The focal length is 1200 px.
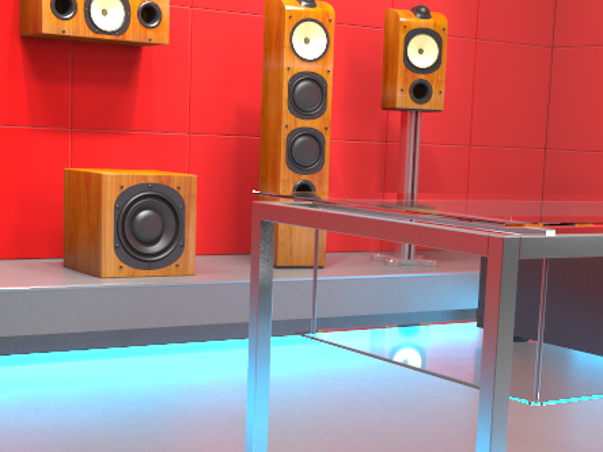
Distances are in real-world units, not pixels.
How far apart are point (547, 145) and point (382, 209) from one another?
472 cm

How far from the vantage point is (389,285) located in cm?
464

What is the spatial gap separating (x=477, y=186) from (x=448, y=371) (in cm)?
439

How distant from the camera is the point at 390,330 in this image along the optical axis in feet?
6.11

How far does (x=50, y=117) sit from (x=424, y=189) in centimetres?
183

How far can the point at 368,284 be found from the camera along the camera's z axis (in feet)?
15.1

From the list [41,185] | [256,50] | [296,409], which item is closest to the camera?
[296,409]

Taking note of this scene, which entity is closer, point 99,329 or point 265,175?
point 99,329

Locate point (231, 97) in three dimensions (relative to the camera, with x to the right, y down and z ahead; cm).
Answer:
(-29, -53, 511)

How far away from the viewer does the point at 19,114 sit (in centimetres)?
464

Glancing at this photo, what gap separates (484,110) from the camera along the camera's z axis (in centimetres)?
585

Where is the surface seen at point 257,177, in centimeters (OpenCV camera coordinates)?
(-19, -20, 520)

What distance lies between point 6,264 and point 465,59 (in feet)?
7.94

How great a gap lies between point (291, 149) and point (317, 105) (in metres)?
0.20

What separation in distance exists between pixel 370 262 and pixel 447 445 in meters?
2.08

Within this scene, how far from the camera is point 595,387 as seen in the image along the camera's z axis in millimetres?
1473

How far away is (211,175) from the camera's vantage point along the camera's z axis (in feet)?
16.7

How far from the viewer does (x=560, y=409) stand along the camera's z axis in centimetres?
351

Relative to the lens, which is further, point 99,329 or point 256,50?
point 256,50

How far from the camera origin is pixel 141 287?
4.09m

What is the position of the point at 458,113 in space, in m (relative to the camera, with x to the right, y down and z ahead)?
(0.75, -0.53, 5.76)

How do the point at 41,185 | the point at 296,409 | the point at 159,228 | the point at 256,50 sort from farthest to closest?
the point at 256,50
the point at 41,185
the point at 159,228
the point at 296,409

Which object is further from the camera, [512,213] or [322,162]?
[322,162]
